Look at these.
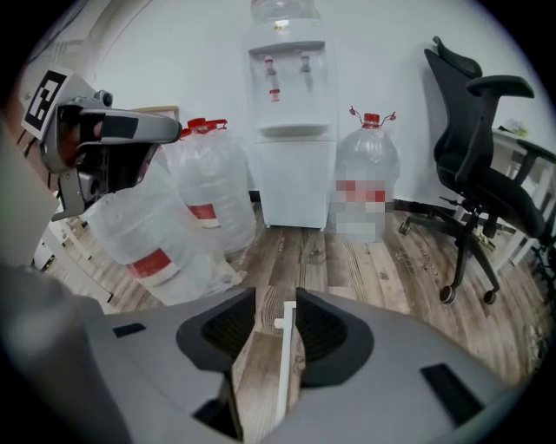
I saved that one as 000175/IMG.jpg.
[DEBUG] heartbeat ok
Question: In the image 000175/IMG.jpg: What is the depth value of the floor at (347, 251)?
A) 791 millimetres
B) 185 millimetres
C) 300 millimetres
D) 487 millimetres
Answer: D

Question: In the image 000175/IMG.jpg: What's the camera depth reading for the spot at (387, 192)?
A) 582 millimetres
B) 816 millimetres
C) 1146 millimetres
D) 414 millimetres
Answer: D

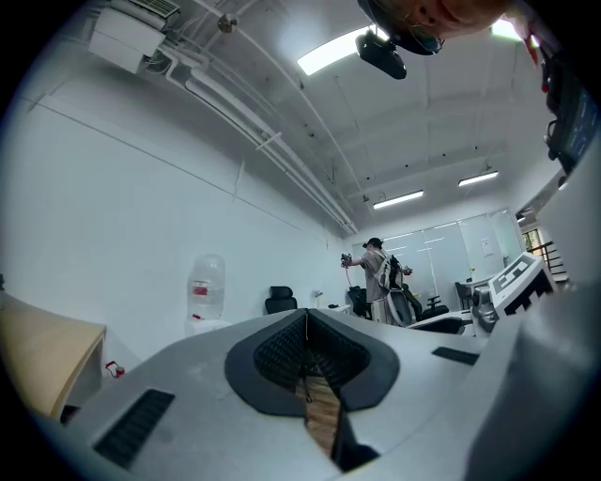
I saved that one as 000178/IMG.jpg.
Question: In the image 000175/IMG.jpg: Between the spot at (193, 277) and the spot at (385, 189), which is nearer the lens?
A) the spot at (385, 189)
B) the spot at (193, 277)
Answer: B

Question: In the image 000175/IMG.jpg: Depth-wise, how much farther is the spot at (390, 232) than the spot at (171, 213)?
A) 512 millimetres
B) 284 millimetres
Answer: B

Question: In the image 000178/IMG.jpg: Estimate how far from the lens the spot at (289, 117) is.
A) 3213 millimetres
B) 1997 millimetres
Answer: B

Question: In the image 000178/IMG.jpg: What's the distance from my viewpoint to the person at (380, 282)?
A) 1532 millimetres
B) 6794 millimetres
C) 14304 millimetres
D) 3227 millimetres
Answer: A

